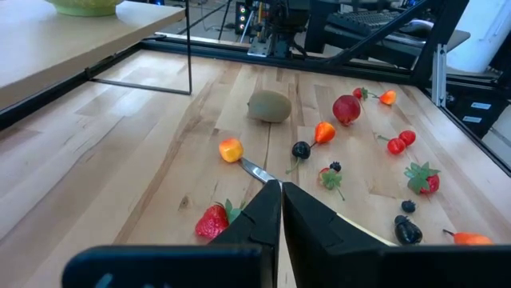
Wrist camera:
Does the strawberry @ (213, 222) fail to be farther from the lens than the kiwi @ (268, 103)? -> Yes.
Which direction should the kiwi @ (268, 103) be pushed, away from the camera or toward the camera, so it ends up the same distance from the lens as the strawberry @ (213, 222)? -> Toward the camera.
